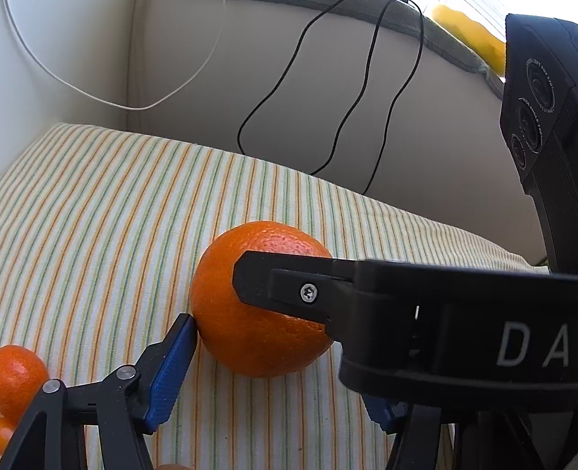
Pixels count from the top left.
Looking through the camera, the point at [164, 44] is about 259 mm away.
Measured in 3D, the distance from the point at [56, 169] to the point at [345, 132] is 341 mm.
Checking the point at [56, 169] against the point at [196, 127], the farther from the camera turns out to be the point at [196, 127].
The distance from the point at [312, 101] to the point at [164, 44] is 208 mm.
